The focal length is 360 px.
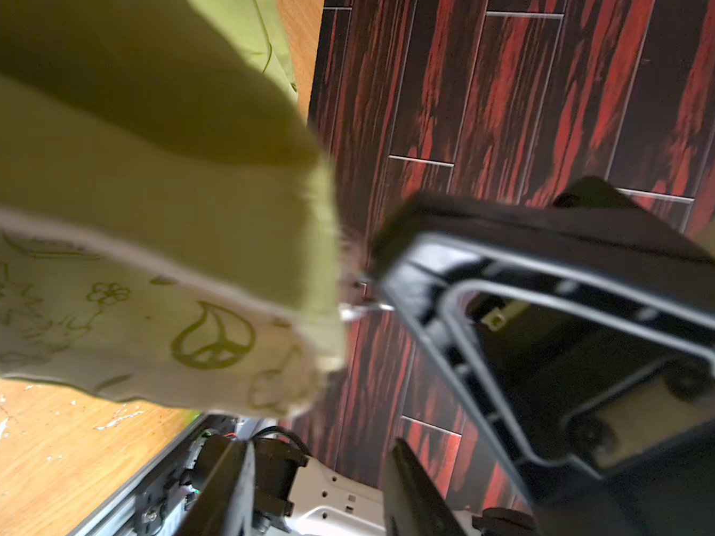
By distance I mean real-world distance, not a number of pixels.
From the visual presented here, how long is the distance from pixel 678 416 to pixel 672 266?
0.030m

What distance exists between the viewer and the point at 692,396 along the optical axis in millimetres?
82

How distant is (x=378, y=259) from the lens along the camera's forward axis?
67mm

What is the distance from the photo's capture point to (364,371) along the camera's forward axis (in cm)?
73.1

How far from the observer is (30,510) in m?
0.239

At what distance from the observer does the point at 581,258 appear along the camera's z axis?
70 mm

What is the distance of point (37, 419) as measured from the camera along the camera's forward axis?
0.231 metres

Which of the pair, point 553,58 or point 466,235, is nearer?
point 466,235

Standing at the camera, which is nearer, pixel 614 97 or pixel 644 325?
pixel 644 325

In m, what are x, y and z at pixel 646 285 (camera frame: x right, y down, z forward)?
(0.051, 0.003, 0.071)

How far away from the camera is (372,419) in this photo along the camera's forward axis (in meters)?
0.744

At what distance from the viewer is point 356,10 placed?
0.630 meters

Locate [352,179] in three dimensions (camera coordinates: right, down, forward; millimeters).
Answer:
(-11, -155, 670)

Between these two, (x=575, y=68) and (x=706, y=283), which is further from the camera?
(x=575, y=68)

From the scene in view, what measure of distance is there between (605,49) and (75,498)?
2.724 ft

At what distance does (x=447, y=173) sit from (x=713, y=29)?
1.265 feet

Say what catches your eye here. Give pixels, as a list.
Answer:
- jacket (38, 125)

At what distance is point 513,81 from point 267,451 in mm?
630
